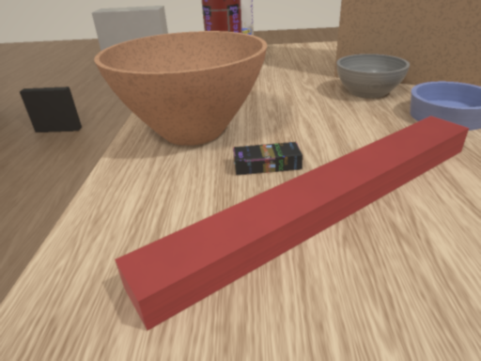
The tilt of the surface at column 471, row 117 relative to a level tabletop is 82°.
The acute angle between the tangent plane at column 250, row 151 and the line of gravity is 90°.
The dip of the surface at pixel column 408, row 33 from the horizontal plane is 90°.
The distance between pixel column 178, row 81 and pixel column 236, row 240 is 13.5 cm.
